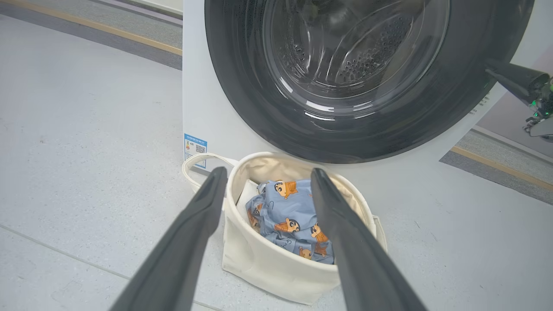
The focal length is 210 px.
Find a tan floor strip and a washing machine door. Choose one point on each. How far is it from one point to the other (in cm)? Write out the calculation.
Tan floor strip: at (501, 166), depth ≈ 108.6 cm
Washing machine door: at (242, 87), depth ≈ 41.8 cm
Difference across the image ≈ 129.1 cm
Depth difference = 108.6 - 41.8 = 66.8 cm
Straight-line distance = √(difference across the image² + depth difference²) = √(129.1² + 66.8²) = 145.4 cm
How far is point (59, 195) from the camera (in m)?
0.520
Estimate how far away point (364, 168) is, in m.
0.522
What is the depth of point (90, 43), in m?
1.203
